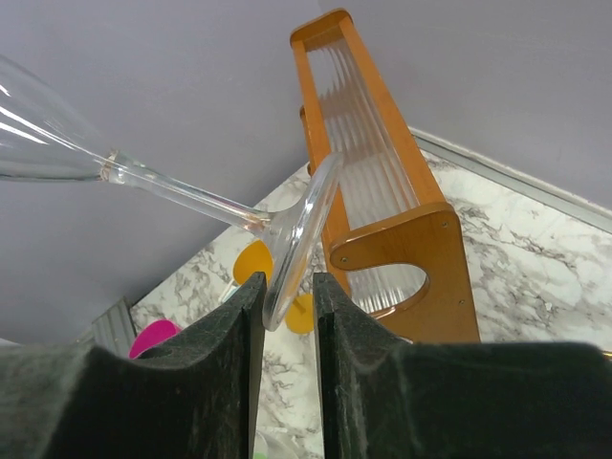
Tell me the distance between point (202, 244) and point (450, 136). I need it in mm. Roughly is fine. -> 611 mm
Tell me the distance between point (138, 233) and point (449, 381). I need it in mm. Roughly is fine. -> 878 mm
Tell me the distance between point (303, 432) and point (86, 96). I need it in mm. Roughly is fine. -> 659 mm
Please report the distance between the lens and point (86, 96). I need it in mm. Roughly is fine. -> 654 mm
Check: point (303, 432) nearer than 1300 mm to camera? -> Yes
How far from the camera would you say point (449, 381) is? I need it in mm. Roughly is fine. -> 33 mm
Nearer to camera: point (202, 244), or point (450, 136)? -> Point (450, 136)
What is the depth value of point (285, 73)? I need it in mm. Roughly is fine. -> 825 mm
